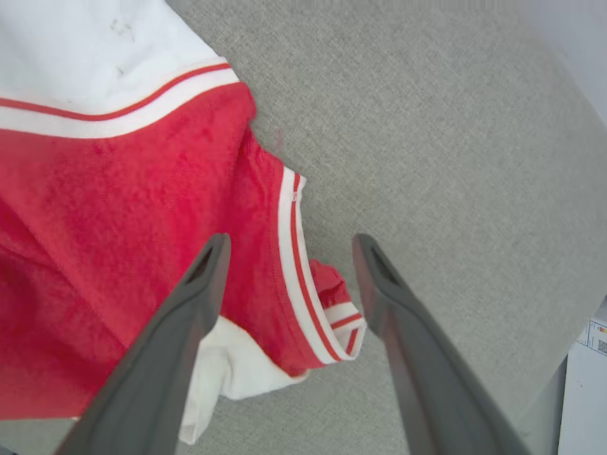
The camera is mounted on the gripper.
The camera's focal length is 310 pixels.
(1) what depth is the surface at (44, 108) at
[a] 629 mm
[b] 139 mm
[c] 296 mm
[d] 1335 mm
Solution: b
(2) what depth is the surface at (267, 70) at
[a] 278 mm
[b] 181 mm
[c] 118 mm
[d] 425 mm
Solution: b
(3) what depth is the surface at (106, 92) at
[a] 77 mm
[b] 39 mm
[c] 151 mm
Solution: c
